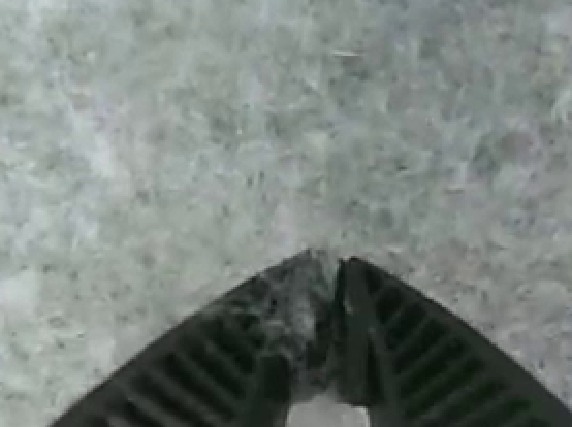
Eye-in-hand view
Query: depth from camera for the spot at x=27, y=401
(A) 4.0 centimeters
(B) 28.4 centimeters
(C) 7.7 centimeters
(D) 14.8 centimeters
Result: (D)
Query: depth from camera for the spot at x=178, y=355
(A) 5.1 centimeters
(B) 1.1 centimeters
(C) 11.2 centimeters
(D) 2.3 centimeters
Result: (C)
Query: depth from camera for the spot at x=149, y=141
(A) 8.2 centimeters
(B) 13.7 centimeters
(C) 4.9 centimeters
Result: (B)
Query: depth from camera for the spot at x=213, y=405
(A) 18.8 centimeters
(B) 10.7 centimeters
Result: (B)
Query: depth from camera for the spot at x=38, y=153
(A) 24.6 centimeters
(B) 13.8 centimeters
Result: (B)
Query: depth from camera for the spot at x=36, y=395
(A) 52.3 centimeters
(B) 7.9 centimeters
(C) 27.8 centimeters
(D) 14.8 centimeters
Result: (D)
